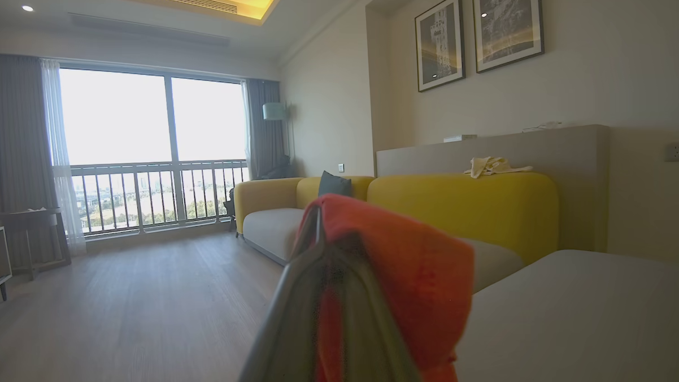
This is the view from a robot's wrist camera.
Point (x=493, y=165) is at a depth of 1.4 m.
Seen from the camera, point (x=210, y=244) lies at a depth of 2.8 m.
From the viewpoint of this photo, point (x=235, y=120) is 3.5 m away.
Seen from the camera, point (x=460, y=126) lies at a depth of 2.0 m.
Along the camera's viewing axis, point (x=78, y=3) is 2.1 m out.
